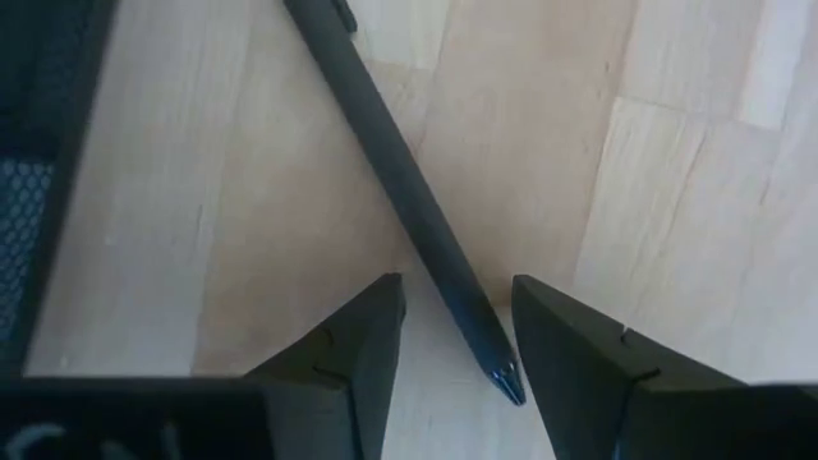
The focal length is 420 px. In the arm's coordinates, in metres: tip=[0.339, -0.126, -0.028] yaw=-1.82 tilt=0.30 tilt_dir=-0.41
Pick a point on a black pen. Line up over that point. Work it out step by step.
Black pen: pixel (398, 166)
Where the gripper would land: (449, 299)
Gap right in the image ≈ -0.014 m
Gap up in the image ≈ 0.032 m
Image right, in the arm's axes = (cos(yaw), sin(yaw)) = (cos(-1.82), sin(-1.82)) = (-0.247, -0.969)
Image up, in the arm's axes = (-sin(yaw), cos(yaw)) = (0.969, -0.247)
Move = gap right × image right + gap up × image up = -0.014 × (-0.247, -0.969) + 0.032 × (0.969, -0.247) = (0.034, 0.006) m
Target = tip + move = (0.339, -0.126) + (0.034, 0.006) = (0.373, -0.120) m
Distance to move = √(0.034² + 0.006²) = 0.035 m
Lined up before moving (within 0.02 m)? 0.035 ≥ 0.02, so no
